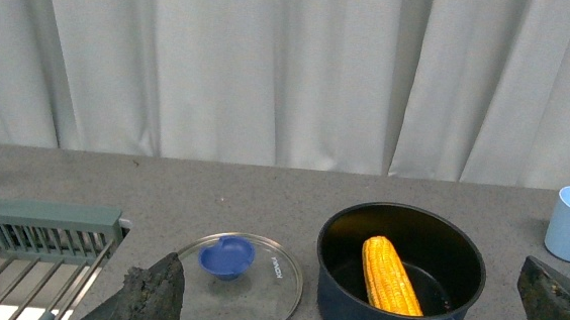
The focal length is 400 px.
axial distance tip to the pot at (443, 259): 30 cm.
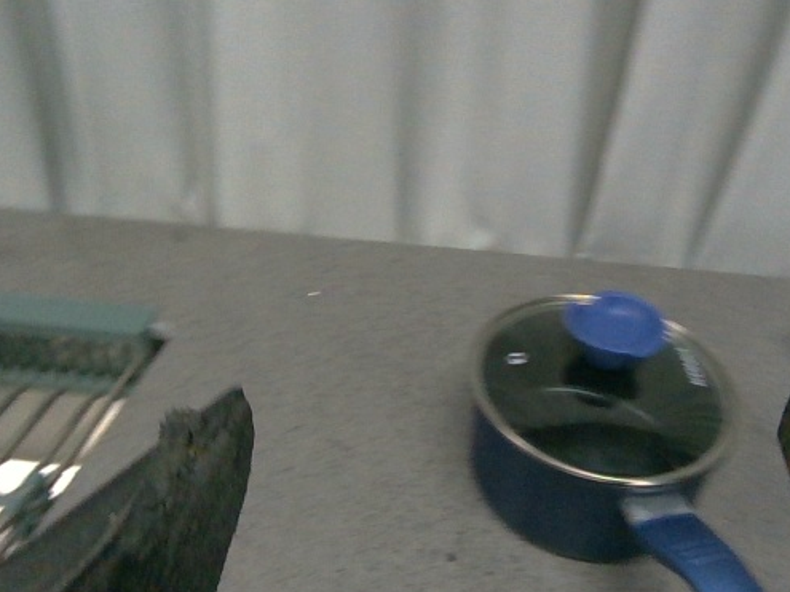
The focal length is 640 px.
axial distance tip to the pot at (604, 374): 26 cm.
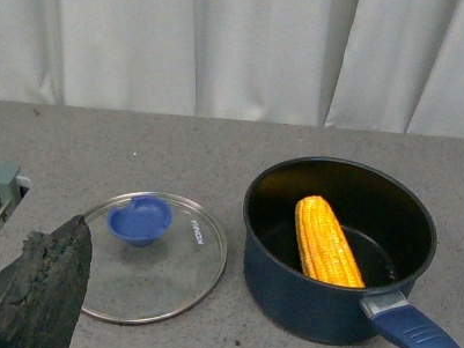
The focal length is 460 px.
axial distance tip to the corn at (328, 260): 22 cm.
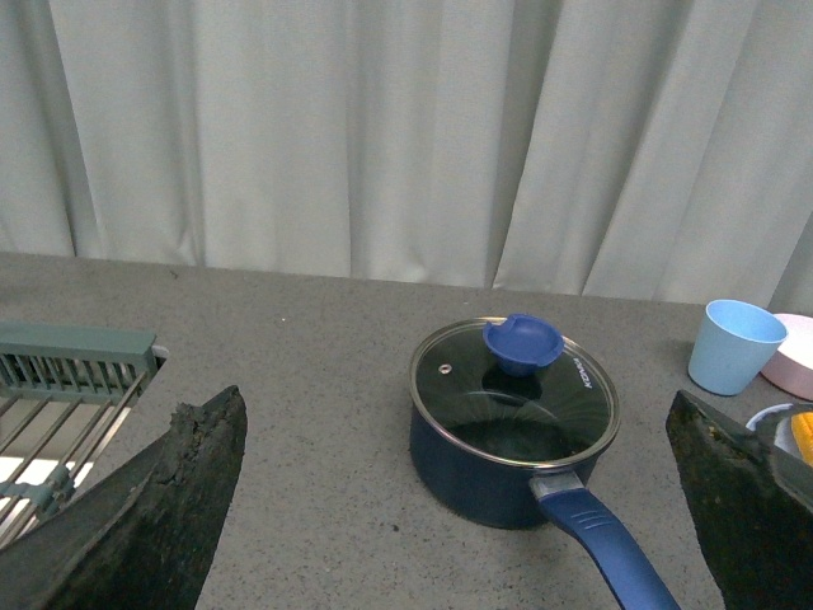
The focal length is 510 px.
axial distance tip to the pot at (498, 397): 25 cm.
